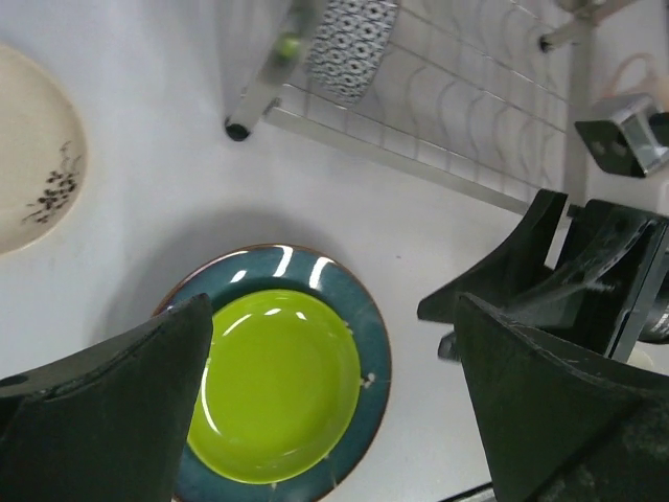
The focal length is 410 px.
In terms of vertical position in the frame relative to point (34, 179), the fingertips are further down.
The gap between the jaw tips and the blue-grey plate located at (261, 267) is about 19.2 cm.
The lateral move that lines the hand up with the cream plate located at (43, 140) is 20.7 cm to the left.
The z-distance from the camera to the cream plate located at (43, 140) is 28.7 cm.
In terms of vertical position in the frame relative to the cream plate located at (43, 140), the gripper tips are further down.
